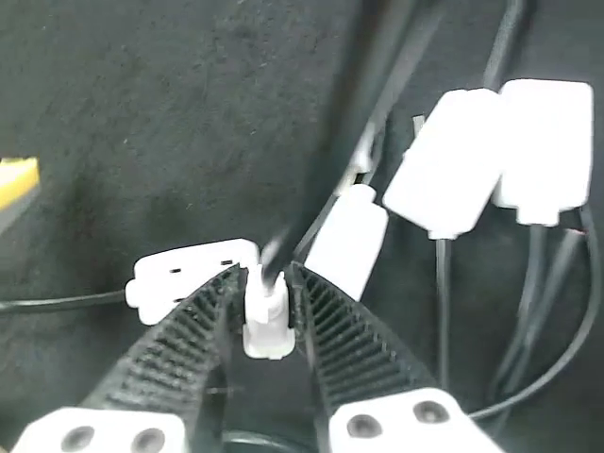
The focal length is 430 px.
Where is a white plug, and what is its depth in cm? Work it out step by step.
Position in the image: (544, 183)
Endpoints: (539, 224), (550, 80)
Span in the image = √((550 − 539)² + (224 − 80)²) = 144 px
Physical span ≈ 5.6 cm
Distance = focal length × physical span / span in the image = 430 × 5.6 / 144 = 16.7 cm
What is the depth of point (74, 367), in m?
0.191
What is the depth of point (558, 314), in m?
0.173
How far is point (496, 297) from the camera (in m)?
0.177
